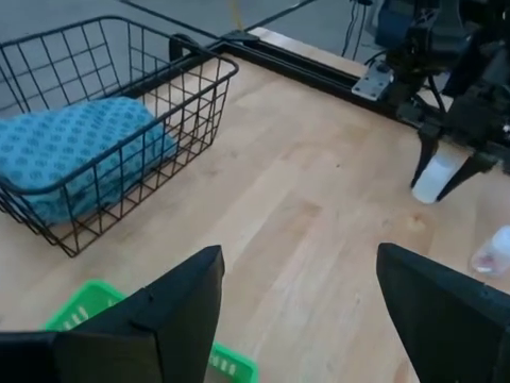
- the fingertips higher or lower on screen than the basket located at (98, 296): higher
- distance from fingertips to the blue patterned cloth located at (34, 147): 32.9 cm
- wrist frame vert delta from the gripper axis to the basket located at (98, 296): down by 11.1 cm
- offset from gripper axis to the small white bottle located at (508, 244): right by 25.1 cm, down by 12.3 cm
